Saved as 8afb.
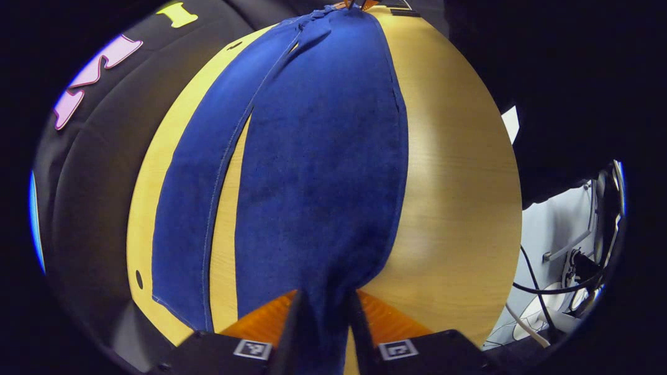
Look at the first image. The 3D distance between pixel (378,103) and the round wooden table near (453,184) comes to 4.2 inches.
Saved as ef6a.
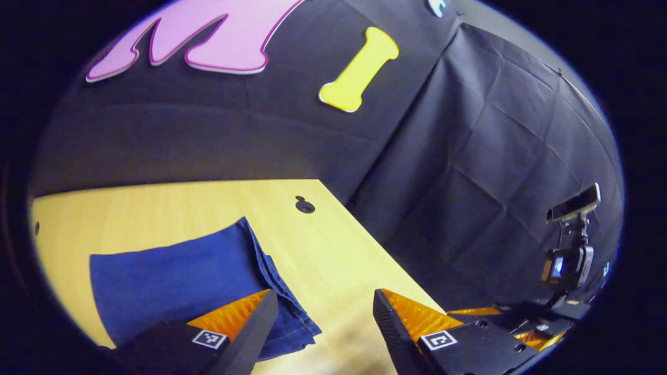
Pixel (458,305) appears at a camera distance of 22.7 inches.
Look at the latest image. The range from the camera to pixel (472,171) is 21.1 inches.
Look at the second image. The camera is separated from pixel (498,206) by 19.6 inches.
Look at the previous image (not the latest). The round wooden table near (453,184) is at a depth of 5.3 inches.
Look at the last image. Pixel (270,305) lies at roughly 4.3 inches from the camera.
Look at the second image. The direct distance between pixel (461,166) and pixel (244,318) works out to 27.1 inches.
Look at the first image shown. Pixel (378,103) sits 6.8 inches from the camera.
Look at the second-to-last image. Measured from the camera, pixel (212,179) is 8.4 inches away.
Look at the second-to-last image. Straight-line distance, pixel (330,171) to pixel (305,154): 1.3 inches.
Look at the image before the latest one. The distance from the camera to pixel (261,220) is 6.9 inches.
